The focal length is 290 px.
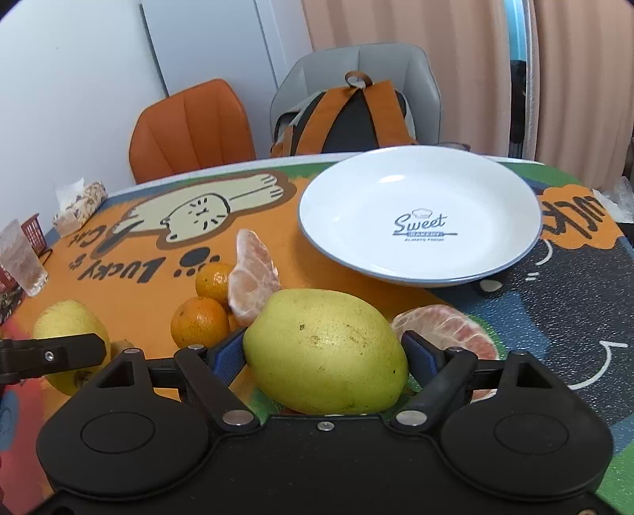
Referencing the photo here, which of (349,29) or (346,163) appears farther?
(349,29)

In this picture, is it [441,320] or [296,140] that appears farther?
[296,140]

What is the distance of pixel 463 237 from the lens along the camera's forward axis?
0.231 metres

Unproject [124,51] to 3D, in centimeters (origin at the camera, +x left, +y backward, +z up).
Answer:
(78.0, -71.9, 81.5)

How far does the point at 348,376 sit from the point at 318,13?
1.532 metres

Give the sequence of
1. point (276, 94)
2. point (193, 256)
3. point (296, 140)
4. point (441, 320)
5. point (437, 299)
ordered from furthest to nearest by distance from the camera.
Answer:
point (276, 94), point (296, 140), point (193, 256), point (437, 299), point (441, 320)

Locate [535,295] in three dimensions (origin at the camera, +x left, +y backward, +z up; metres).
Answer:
(-0.157, -0.179, -0.025)

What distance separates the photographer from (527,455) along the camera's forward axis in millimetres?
37

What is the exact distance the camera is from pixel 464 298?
194mm

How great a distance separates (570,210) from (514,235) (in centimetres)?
13.9

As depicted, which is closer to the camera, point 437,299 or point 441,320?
point 441,320

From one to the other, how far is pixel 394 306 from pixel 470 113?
1404mm

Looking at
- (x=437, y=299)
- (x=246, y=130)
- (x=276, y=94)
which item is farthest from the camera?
(x=246, y=130)

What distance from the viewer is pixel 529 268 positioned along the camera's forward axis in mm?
198

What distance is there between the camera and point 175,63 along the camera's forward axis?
2.852 feet

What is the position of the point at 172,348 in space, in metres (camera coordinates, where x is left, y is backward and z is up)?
(0.122, -0.207, -0.069)

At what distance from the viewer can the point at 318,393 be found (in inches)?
3.88

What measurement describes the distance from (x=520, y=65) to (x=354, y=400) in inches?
66.87

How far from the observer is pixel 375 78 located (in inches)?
25.68

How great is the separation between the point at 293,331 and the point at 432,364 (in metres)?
0.052

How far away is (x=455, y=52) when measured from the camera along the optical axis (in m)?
1.008

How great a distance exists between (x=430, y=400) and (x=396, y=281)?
0.111 m

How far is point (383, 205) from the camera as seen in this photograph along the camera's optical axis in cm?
28.2
